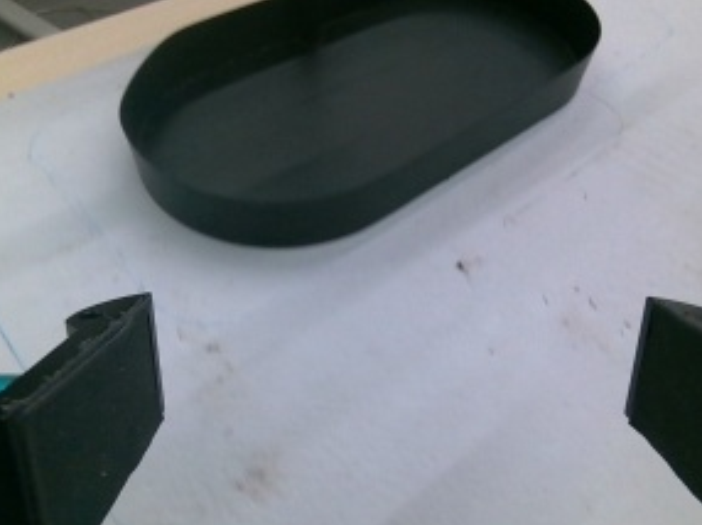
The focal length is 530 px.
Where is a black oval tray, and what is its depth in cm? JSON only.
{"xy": [312, 104], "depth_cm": 30.6}
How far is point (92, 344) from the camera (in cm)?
7.5
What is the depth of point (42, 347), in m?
0.210
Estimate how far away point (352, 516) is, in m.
0.179
